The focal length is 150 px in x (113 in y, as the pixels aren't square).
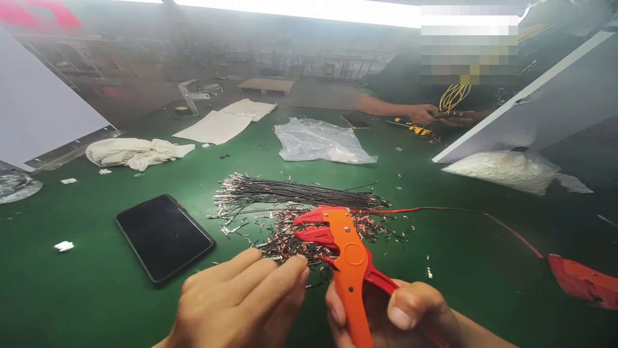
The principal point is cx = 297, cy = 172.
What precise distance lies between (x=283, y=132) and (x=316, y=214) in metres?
0.35

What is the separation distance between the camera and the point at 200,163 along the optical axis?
381 millimetres

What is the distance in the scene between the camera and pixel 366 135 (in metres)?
0.56

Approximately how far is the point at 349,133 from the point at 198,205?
511 mm

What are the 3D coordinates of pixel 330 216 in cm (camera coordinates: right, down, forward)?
(3.6, 6.5, 16.9)

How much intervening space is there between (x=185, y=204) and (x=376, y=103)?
2.720ft

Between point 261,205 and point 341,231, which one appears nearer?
point 341,231

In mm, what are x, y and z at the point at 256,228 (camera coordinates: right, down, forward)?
(-72, 125, 259)

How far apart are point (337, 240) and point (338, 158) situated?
28.9 centimetres

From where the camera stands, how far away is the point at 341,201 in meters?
0.30

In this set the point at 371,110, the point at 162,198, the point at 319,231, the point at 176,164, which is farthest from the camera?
the point at 371,110

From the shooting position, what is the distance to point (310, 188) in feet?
1.07

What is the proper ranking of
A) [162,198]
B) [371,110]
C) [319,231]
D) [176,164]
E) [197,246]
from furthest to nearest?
[371,110]
[176,164]
[162,198]
[197,246]
[319,231]

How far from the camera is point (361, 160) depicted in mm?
393

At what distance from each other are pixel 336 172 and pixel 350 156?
2.86 inches

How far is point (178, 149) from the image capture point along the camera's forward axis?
0.40 m

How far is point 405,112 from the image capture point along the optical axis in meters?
0.62

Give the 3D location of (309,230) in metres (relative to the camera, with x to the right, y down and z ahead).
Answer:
(0.011, 0.079, 0.156)

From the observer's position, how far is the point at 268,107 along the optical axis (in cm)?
69.2

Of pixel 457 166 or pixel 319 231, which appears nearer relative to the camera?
pixel 319 231

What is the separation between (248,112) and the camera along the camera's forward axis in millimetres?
639

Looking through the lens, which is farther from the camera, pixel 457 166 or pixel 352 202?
pixel 457 166

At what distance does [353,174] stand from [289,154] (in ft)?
0.57
